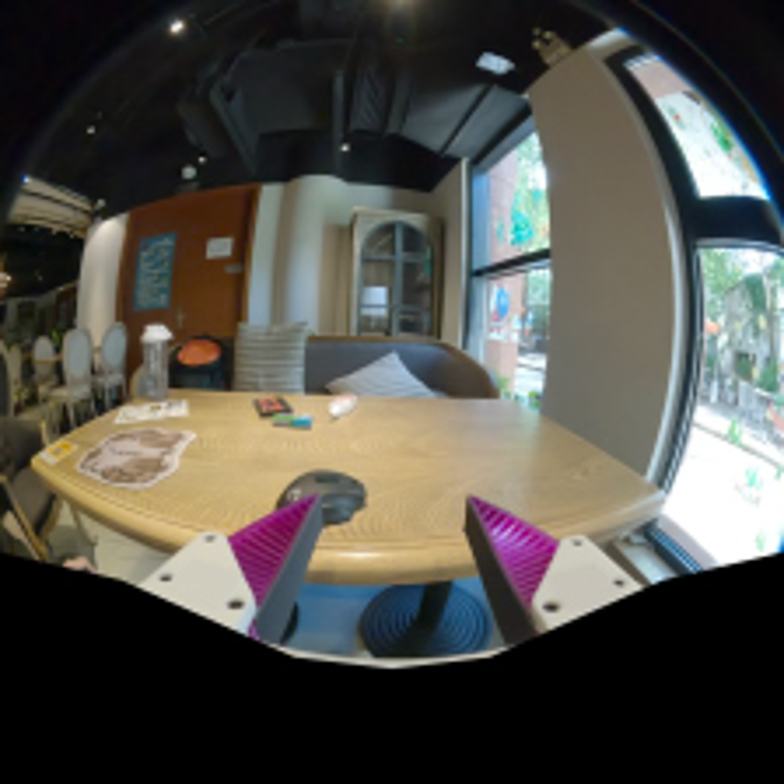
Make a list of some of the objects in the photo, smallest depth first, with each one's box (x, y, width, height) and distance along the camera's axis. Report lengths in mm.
1. black computer mouse: [276, 469, 92, 56], 342 mm
2. clear plastic bottle: [140, 326, 32, 76], 660 mm
3. white paper card: [116, 399, 73, 25], 665 mm
4. white computer mouse: [329, 396, 28, 24], 723 mm
5. striped cushion: [234, 322, 74, 70], 1602 mm
6. striped cushion: [326, 354, 108, 45], 1635 mm
7. gray sofa: [304, 336, 196, 63], 1821 mm
8. glass door cabinet: [350, 210, 91, 126], 2610 mm
9. brown wooden door: [119, 186, 140, 188], 2799 mm

